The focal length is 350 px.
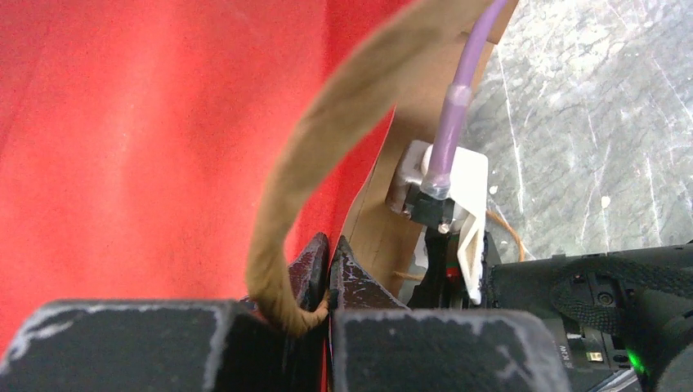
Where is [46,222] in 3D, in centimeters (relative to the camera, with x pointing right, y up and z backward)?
(-20.8, -1.7, -24.3)

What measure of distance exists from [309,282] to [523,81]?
0.995ft

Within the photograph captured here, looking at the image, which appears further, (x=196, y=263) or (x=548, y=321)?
(x=196, y=263)

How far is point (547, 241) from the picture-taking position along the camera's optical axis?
1.012ft

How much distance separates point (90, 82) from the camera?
0.831 ft

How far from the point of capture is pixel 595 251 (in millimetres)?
312

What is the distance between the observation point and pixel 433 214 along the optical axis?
0.17 meters

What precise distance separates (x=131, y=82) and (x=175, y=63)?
3.5 centimetres

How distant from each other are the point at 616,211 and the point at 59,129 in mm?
458

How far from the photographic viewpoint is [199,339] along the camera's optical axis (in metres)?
0.03

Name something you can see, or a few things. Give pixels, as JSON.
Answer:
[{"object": "cord handle", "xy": [327, 122]}]

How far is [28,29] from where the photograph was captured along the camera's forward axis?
0.792 feet

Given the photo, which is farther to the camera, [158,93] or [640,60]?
[640,60]

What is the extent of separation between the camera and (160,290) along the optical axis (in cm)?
25.3

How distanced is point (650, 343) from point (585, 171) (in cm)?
21.6

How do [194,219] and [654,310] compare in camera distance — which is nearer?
[654,310]

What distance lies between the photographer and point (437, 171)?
0.16 m

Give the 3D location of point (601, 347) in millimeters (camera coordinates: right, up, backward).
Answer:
(119, -70, -162)
